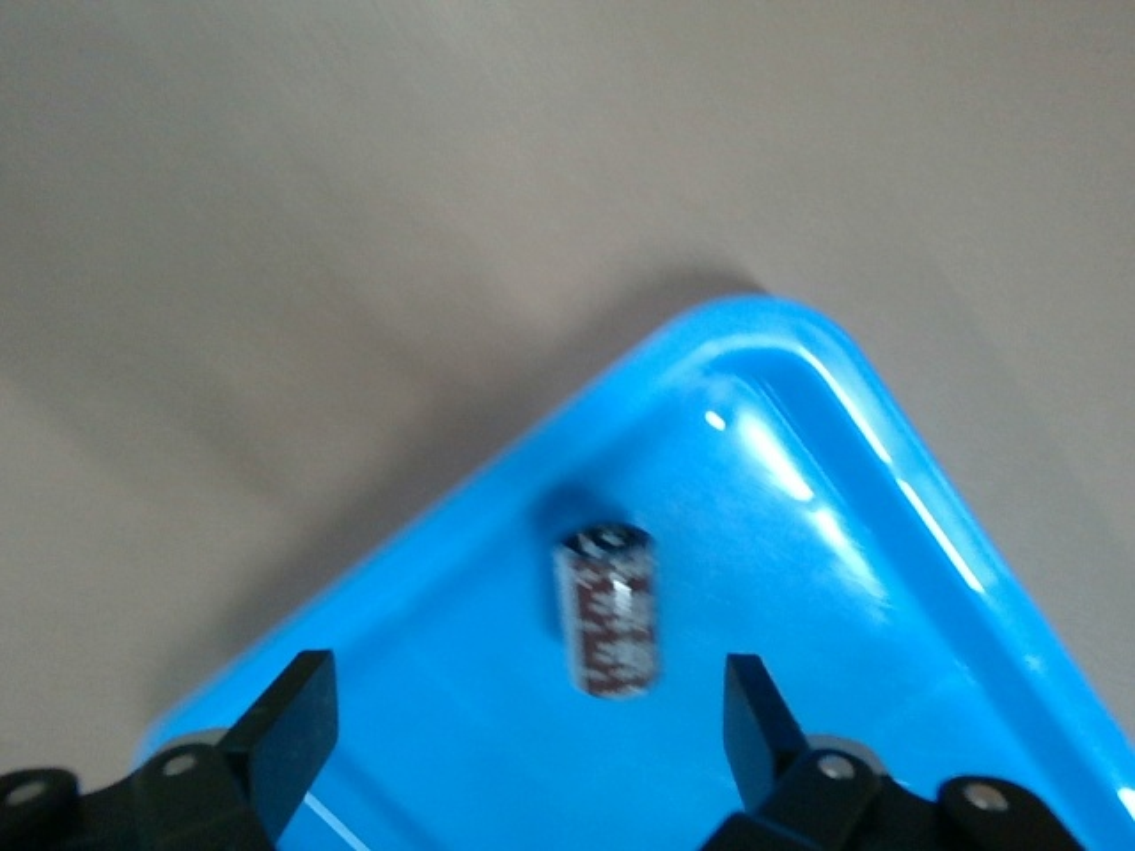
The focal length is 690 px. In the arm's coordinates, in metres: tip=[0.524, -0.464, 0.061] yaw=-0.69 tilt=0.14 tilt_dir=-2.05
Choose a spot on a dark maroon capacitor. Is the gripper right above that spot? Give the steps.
Dark maroon capacitor: pixel (609, 612)
Where the gripper would land: (536, 577)
Gap right in the image ≈ 0.021 m
Gap up in the image ≈ 0.001 m
Image right, in the arm's axes = (cos(yaw), sin(yaw)) = (cos(-0.69), sin(-0.69)) = (0.771, -0.637)
Image up, in the arm's axes = (-sin(yaw), cos(yaw)) = (0.637, 0.771)
Move = gap right × image right + gap up × image up = 0.021 × (0.771, -0.637) + 0.001 × (0.637, 0.771) = (0.017, -0.013) m
Goal = tip + move = (0.524, -0.464) + (0.017, -0.013) = (0.541, -0.477) m
Distance to move = √(0.017² + (-0.013)²) = 0.021 m
Lined up (within 0.02 m)? 0.021 ≥ 0.02, so no
